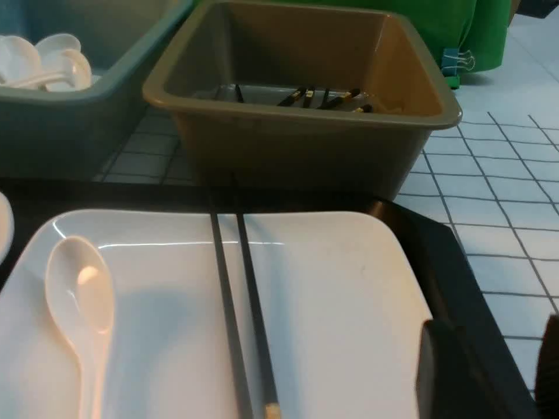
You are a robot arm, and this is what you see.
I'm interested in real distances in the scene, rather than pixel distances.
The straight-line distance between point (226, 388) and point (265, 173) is 18.2 centimetres.
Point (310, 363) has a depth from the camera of 28.1 centimetres.
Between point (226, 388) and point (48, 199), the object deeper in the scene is point (48, 199).
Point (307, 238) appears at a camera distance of 36.2 centimetres.
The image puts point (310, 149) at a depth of 38.4 centimetres.
